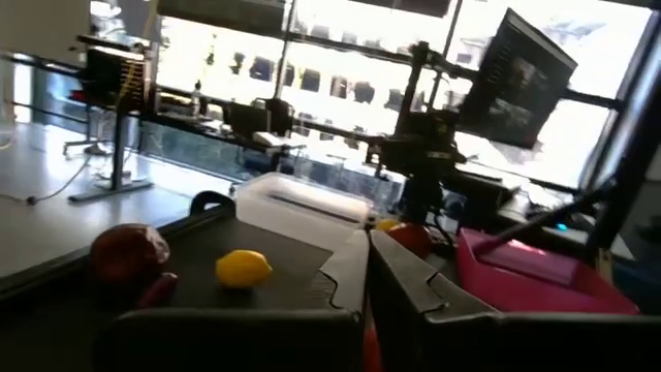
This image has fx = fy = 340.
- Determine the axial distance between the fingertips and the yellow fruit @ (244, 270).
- 264 millimetres.
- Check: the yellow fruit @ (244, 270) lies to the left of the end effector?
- Yes.
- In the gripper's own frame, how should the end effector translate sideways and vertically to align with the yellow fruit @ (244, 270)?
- Left 124 millimetres; down 184 millimetres.
